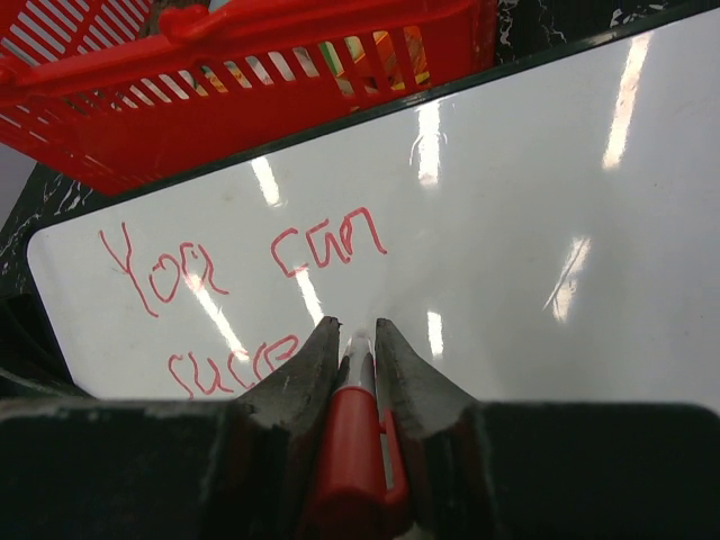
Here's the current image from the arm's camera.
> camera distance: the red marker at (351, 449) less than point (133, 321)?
yes
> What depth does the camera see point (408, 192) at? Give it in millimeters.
~211 mm
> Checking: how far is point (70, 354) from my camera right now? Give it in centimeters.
~28.3 cm
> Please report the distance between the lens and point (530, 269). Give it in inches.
~7.9 in
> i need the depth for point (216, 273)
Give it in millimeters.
~246 mm
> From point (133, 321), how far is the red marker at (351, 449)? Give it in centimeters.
~23.7 cm
